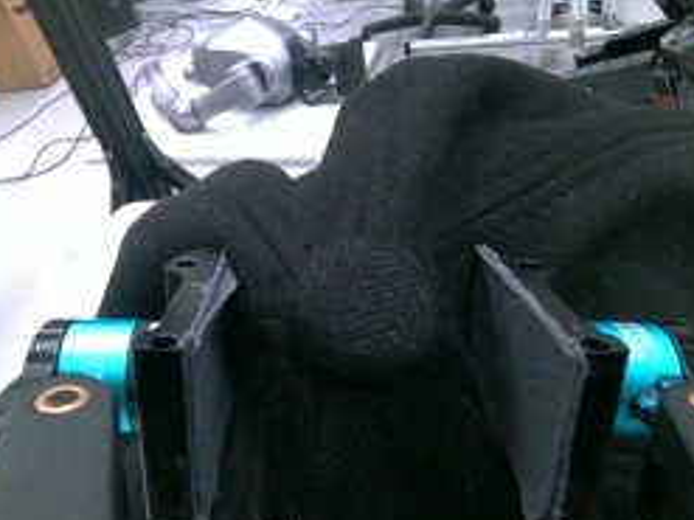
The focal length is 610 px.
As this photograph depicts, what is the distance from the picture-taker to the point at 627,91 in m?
0.314

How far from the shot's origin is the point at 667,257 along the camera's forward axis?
114 millimetres

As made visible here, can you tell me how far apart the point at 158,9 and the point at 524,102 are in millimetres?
3334

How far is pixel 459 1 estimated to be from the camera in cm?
221.8

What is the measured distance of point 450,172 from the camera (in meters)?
0.115

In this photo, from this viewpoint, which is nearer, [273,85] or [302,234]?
[302,234]

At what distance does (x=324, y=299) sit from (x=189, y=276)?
0.066 ft

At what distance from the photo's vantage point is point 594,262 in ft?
0.355

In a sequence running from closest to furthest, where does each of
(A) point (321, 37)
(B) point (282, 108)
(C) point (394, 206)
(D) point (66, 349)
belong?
(D) point (66, 349), (C) point (394, 206), (B) point (282, 108), (A) point (321, 37)

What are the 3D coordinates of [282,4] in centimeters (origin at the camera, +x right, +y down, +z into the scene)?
(-29.5, -114.6, 272.7)

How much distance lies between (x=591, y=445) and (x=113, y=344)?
6.1 cm

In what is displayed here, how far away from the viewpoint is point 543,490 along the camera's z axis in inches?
3.16

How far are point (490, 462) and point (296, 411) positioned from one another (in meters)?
0.030

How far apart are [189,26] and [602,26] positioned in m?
1.752

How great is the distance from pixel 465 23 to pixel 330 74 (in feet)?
1.888

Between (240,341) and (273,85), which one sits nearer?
(240,341)

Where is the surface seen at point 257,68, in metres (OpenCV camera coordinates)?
(-0.277, -0.581, 1.843)

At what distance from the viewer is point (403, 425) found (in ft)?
0.300

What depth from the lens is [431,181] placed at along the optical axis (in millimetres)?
108

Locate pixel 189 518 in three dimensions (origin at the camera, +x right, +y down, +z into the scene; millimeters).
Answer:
(-21, 34, 78)

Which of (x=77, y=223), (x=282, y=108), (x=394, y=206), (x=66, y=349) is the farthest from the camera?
(x=282, y=108)

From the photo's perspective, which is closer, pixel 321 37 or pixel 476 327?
pixel 476 327

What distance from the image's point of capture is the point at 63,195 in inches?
74.16
